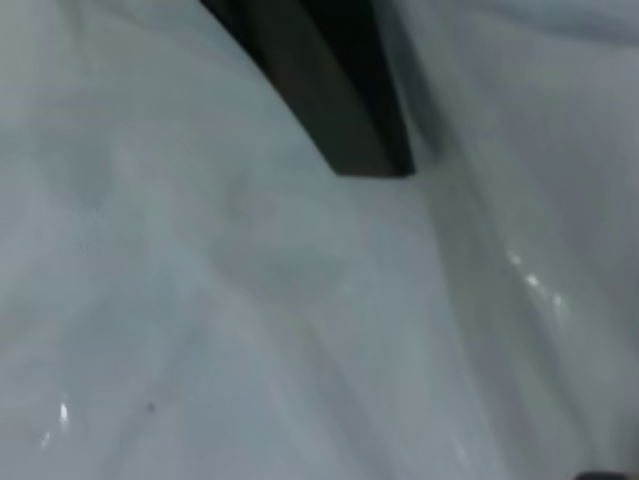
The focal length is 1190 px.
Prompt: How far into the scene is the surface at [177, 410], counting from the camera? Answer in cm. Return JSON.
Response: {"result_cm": 28.2}

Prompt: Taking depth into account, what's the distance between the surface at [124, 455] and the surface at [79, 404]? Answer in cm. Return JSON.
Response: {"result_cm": 1.8}

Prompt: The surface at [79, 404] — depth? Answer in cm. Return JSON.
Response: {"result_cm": 29.2}

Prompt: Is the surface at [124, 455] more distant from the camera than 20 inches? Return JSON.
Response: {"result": false}

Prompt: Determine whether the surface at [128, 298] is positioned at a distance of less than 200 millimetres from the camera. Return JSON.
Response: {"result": false}

